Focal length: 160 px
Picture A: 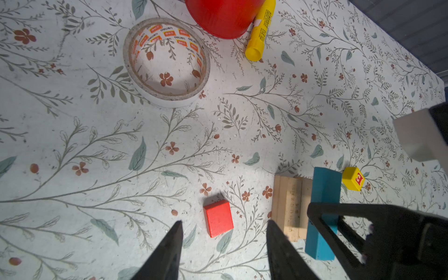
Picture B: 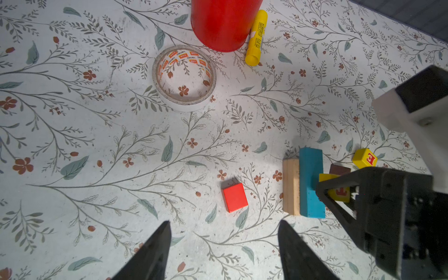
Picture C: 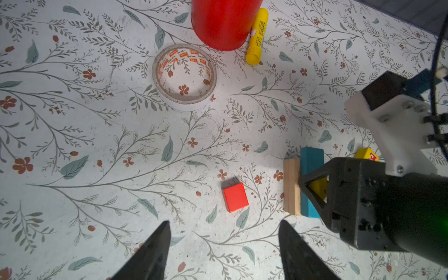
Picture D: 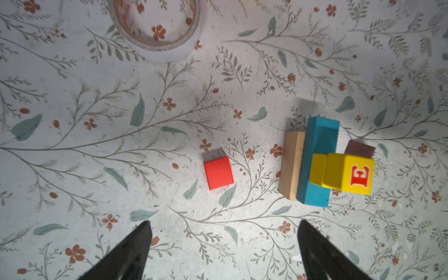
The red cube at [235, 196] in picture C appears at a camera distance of 22cm.
